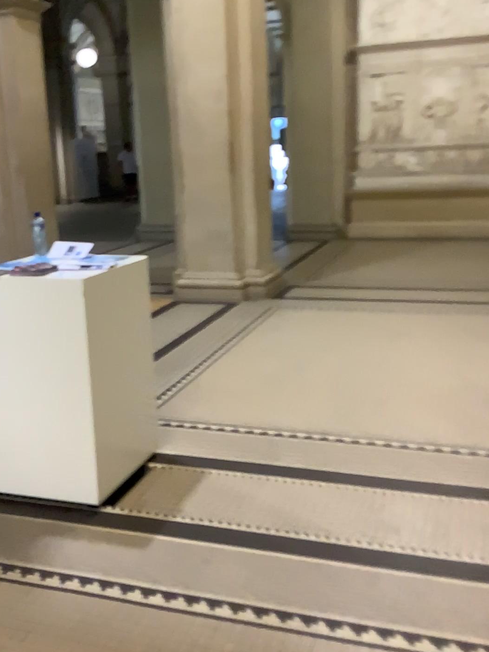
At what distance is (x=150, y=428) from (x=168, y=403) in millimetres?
727

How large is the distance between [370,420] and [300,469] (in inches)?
27.3

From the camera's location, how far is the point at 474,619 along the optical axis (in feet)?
7.76

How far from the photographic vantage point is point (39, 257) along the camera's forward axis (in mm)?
3270

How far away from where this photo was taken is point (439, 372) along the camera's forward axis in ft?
15.4

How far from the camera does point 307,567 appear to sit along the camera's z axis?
106 inches

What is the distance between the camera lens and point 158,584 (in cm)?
260

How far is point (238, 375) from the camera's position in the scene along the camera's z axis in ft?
15.8

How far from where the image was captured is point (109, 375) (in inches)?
124

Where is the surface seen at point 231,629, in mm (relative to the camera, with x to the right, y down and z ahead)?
(-43, 944, 2359)

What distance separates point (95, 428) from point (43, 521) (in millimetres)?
432

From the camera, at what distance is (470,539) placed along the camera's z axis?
9.25ft

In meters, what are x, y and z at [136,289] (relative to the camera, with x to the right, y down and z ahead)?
(-0.48, -0.17, 3.28)

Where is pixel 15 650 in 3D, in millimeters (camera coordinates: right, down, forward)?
(-695, 981, 2290)

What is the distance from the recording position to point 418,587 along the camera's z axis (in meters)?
2.54
